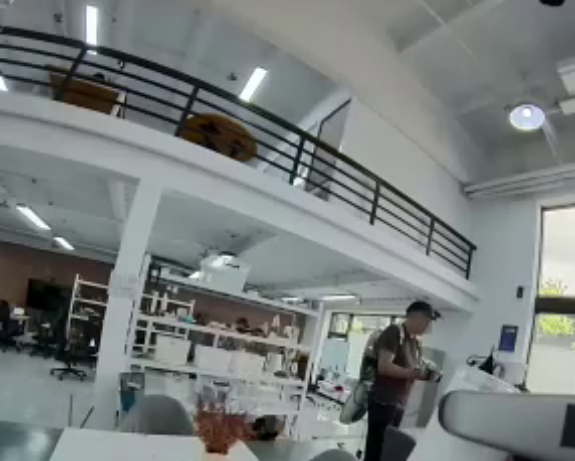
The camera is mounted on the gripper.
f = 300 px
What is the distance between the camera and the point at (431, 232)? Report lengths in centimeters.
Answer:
479.7
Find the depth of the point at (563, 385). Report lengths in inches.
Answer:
124.0
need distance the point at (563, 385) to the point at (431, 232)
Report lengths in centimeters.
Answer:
333.6
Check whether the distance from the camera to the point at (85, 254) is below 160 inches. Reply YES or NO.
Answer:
NO
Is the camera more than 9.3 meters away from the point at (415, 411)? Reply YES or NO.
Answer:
NO
